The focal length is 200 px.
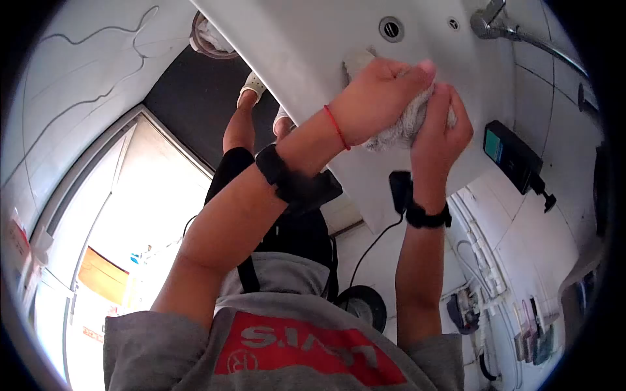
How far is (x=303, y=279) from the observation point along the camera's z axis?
0.40 m

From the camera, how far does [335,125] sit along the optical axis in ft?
0.56

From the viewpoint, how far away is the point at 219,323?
0.604 ft

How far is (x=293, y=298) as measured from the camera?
0.30 meters

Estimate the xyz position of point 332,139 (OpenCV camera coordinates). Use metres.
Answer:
(0.025, -0.050, 0.181)

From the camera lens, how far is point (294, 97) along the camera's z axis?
248mm

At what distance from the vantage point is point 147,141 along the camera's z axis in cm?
96.1

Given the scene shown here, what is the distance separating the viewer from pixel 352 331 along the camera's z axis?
21.2 centimetres

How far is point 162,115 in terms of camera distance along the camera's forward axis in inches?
37.15

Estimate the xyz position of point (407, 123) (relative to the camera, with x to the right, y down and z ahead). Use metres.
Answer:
(0.100, -0.068, 0.169)

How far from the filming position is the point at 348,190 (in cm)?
39.2
